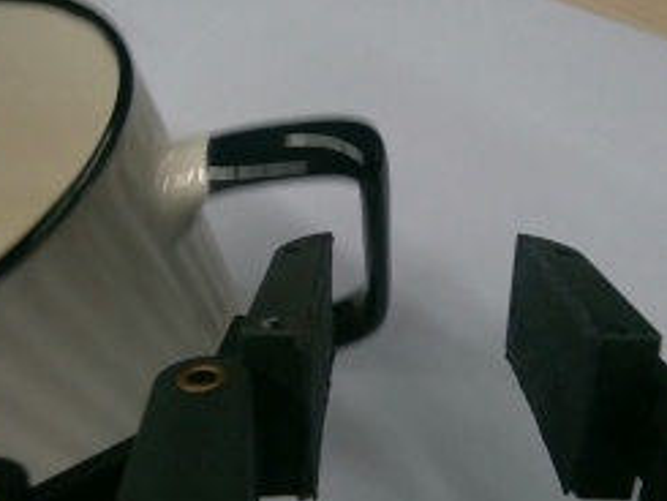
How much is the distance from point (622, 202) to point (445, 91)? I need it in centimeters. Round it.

~8 cm

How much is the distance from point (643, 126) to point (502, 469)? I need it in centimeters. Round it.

~13 cm

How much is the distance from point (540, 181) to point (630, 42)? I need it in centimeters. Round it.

~9 cm

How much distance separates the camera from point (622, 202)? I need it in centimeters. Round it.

~18 cm

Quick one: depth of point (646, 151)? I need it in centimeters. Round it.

~20 cm

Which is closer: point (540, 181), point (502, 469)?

point (502, 469)

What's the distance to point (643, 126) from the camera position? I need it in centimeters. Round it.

~20 cm

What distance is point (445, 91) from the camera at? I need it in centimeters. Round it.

~23 cm

